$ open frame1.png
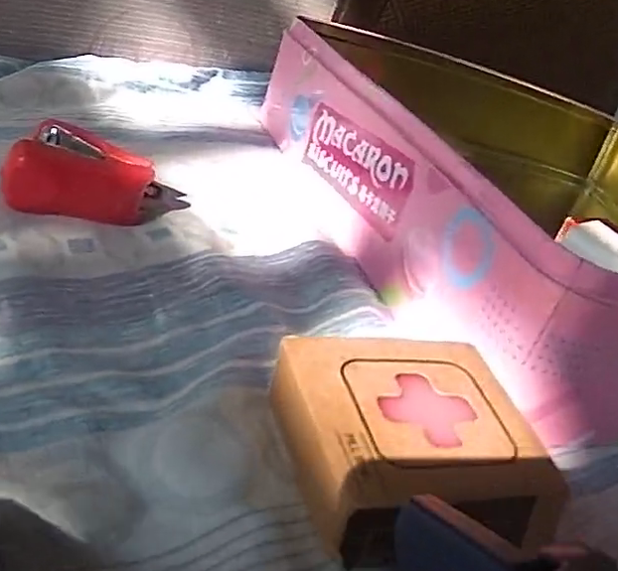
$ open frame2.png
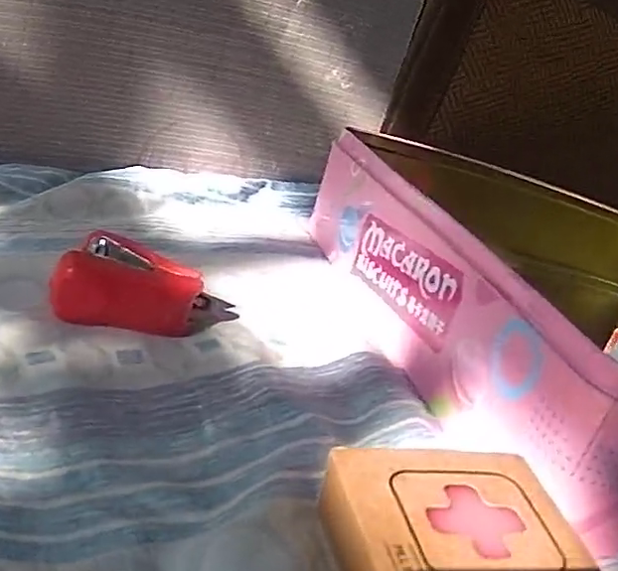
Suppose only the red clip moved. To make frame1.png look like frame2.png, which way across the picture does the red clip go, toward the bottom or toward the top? toward the bottom
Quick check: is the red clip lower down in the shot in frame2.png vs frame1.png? yes
